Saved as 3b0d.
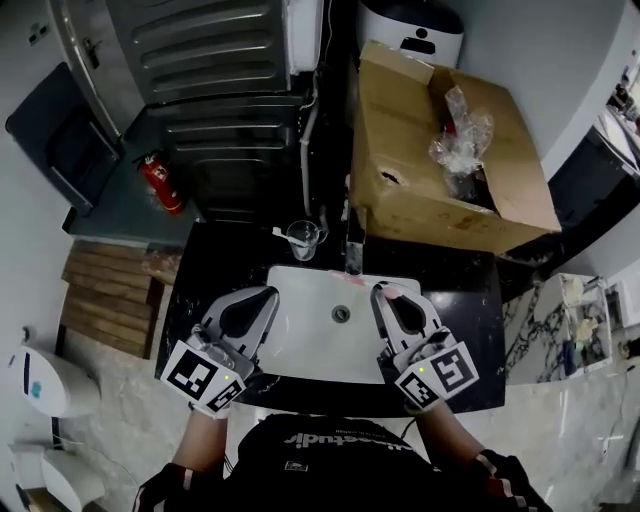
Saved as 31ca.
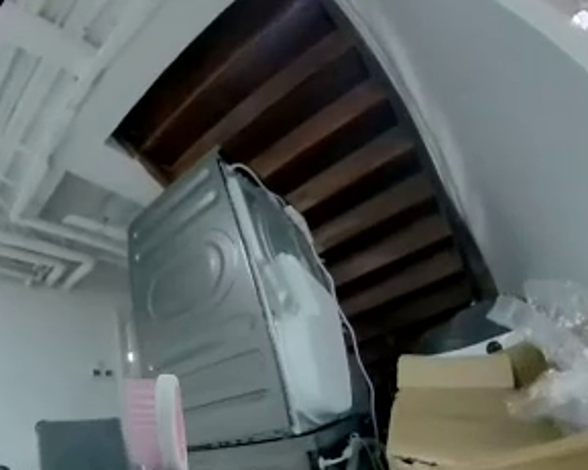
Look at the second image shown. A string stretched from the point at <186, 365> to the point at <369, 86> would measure 150 cm.
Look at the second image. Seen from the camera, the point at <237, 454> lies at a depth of 56 cm.
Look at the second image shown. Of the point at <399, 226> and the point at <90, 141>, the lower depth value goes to the point at <90, 141>.
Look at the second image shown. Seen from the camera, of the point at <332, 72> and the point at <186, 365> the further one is the point at <332, 72>.
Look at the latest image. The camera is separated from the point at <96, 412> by 162 cm.
